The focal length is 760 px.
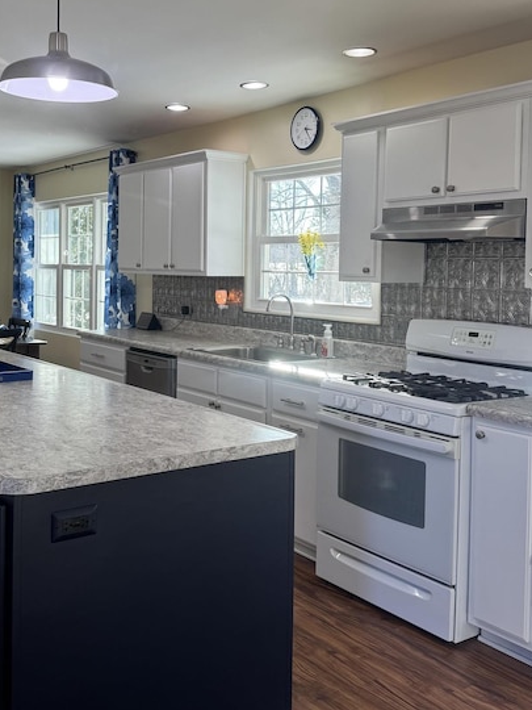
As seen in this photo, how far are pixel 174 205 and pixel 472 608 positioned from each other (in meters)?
3.38

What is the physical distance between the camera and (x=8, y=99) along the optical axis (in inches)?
187

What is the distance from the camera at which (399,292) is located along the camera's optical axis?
4.06m

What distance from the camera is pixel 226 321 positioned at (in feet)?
17.6

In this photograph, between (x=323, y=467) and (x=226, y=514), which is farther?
(x=323, y=467)

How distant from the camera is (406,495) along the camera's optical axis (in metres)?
3.15

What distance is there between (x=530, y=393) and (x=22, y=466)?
224 cm

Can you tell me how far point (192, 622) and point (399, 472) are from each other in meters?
1.33

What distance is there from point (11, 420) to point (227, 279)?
313 centimetres

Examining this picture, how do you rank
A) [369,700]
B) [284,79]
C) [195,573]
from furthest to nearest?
[284,79] > [369,700] > [195,573]

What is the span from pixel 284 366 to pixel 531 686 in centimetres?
177

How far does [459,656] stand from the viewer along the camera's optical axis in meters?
2.96

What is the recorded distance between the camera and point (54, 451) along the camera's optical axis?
1972 millimetres

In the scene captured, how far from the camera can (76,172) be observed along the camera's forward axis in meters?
7.31

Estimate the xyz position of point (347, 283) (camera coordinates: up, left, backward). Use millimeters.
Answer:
(424, -475, -4451)

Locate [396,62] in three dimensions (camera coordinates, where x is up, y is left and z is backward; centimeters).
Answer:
(150, -67, -380)

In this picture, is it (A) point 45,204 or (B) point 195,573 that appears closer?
(B) point 195,573

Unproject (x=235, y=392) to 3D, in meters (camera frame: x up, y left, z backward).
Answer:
(-0.20, 0.17, -4.17)

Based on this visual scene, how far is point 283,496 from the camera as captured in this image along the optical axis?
7.45ft

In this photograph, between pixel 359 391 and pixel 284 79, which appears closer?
pixel 359 391

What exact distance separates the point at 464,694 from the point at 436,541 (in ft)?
1.79

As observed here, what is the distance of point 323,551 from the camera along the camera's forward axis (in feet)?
11.7

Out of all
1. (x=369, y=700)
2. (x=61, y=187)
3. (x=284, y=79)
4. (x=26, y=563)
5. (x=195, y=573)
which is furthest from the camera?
(x=61, y=187)
